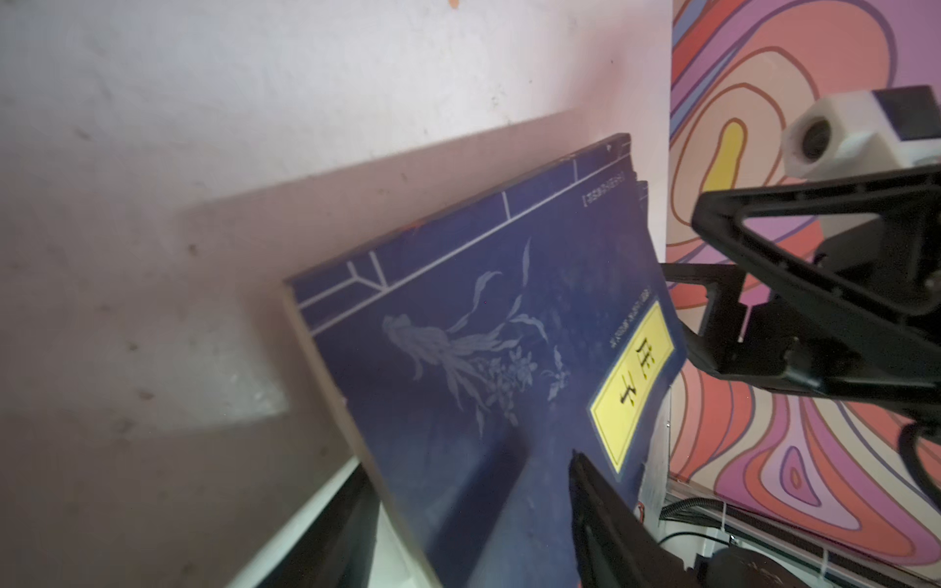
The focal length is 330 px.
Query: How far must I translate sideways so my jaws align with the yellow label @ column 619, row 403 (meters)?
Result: 0.069 m to the right
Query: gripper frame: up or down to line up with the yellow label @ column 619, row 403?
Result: Down
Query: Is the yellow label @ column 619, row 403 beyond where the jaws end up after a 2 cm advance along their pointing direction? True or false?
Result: True
